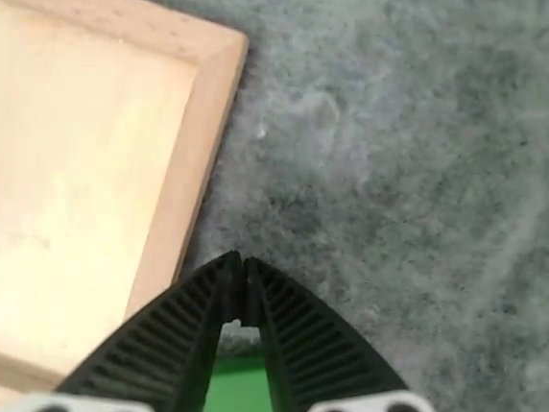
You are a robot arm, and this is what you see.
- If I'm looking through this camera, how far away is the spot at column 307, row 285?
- 12.3 cm
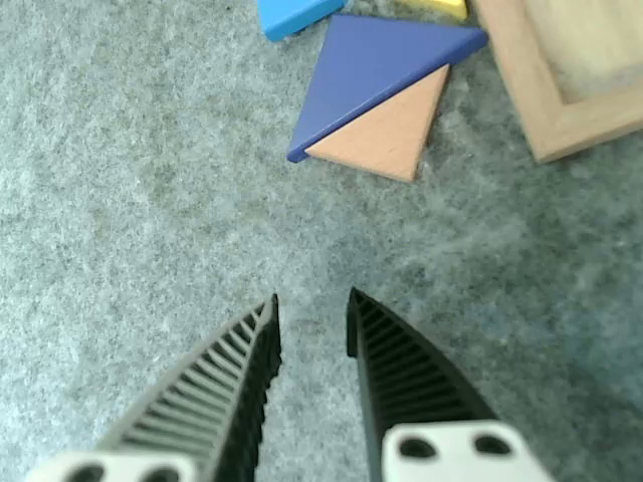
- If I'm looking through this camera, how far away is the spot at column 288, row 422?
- 15.0 cm
